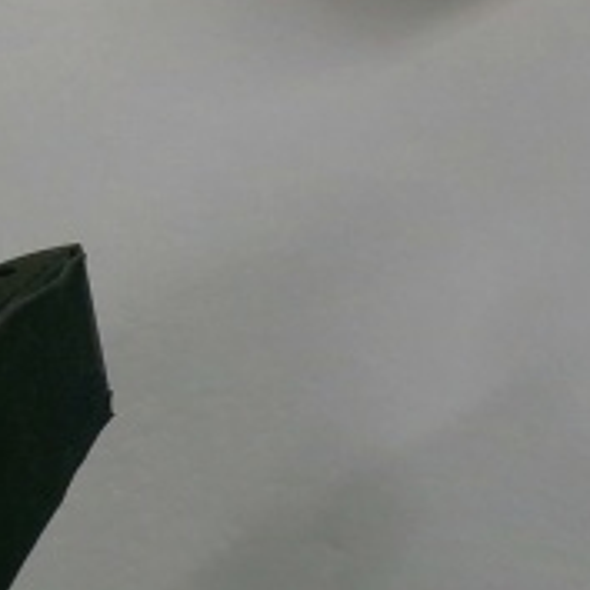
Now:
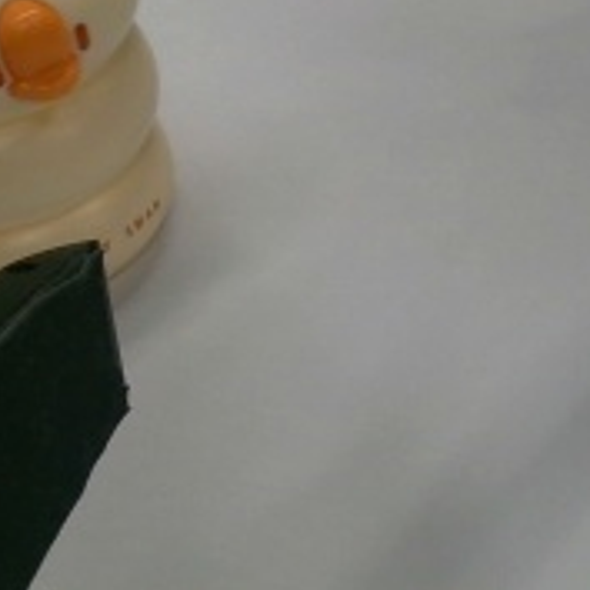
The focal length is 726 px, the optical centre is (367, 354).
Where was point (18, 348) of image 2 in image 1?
on the gripper
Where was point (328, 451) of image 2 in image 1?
out of view
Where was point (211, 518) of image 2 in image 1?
out of view
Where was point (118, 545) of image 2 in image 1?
[517, 129]
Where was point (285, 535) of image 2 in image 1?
out of view
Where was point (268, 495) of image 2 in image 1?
out of view
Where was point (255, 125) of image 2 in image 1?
out of view
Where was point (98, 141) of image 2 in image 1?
out of view
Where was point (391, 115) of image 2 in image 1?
out of view
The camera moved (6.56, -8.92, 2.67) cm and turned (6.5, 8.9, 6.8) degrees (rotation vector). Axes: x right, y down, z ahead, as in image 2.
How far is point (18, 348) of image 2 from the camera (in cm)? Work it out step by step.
Same point in image 1: it moves with the camera, so can't triangulate
Depth by eye ~ 7.5 cm
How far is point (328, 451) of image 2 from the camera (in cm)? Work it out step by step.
Same point in image 1: out of view, so can't triangulate
Depth by eye ~ 20.1 cm
